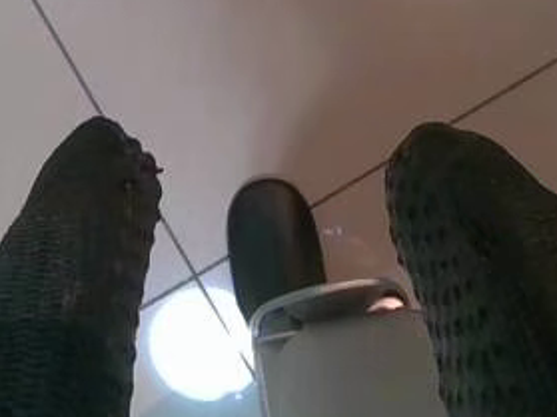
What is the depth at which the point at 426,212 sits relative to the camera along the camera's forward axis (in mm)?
88

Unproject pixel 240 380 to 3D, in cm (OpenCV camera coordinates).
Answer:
(-3.0, 13.2, 64.1)

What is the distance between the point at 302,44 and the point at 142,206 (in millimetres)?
548

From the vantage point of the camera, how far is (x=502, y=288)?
0.072 meters

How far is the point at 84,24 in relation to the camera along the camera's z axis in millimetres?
618

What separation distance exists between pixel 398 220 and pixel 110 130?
36 mm

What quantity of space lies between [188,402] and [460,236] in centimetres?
58.6

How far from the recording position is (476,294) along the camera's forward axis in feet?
0.247

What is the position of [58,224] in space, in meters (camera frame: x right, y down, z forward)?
(-0.020, 0.001, 0.073)

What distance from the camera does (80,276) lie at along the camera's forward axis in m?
0.070

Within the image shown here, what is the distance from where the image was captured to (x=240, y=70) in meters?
0.622

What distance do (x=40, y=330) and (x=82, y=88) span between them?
58.3 cm

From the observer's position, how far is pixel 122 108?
2.048 ft

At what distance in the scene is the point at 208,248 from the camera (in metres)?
0.632

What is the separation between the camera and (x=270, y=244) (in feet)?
2.021

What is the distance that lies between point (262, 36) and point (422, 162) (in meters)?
0.543

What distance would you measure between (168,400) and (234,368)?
57 millimetres

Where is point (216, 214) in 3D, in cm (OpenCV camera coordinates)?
(-4.9, 0.4, 63.1)
